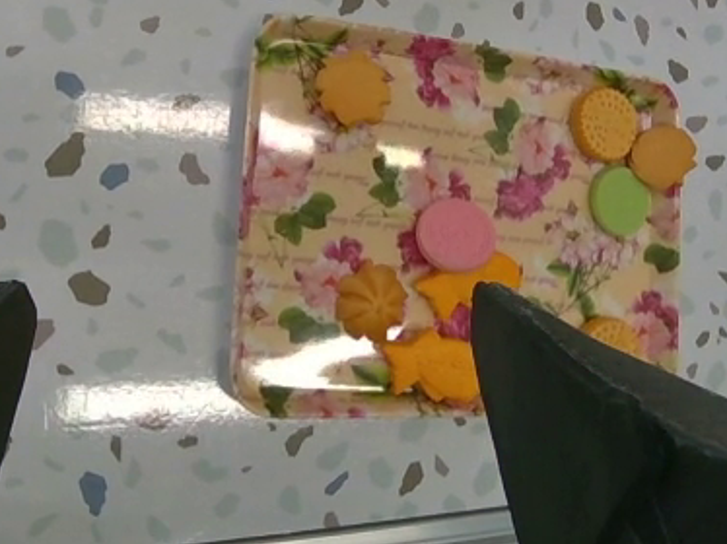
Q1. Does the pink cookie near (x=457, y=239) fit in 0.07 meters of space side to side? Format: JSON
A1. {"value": true}

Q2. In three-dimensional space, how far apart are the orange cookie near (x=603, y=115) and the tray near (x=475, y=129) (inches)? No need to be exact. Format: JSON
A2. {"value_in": 4}

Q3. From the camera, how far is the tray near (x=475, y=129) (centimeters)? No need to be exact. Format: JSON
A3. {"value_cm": 45}

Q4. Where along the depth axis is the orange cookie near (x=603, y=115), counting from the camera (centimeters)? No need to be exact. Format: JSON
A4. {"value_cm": 48}

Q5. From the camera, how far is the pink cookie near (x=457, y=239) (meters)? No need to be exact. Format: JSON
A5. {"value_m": 0.42}

